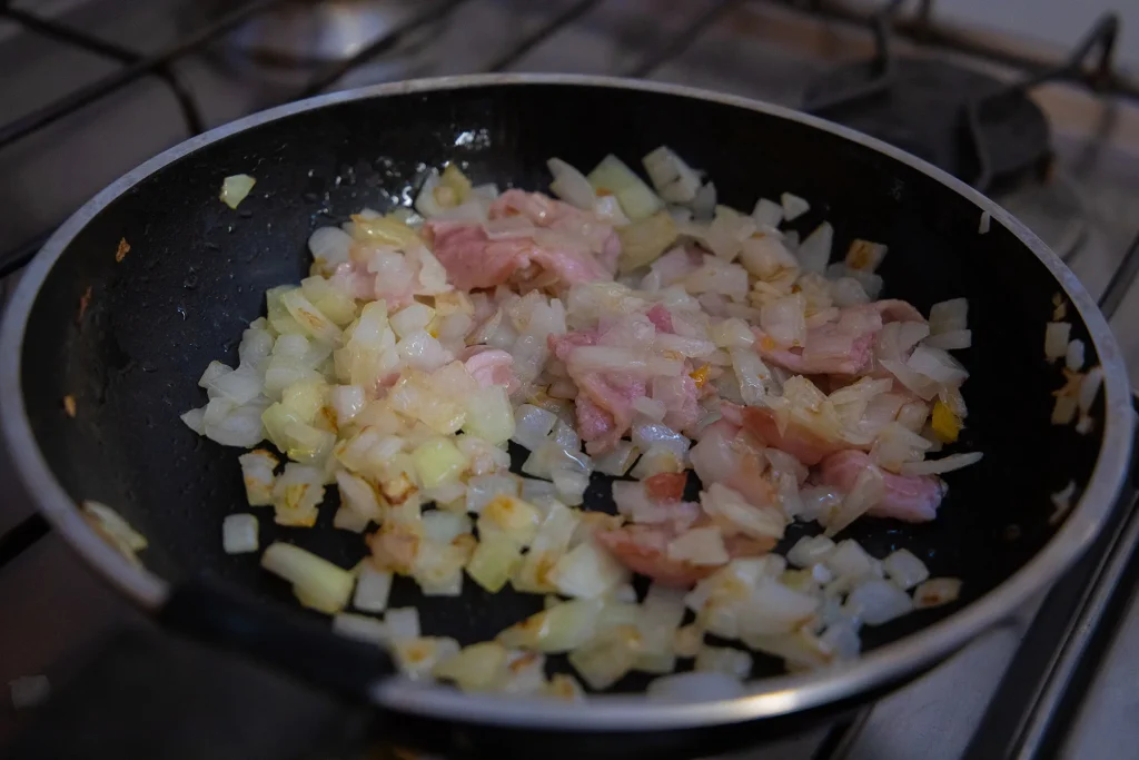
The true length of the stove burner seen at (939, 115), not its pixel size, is 74 mm.
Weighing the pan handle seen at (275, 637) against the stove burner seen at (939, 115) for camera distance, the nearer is the pan handle.
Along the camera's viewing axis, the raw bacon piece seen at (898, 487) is 325 mm out.
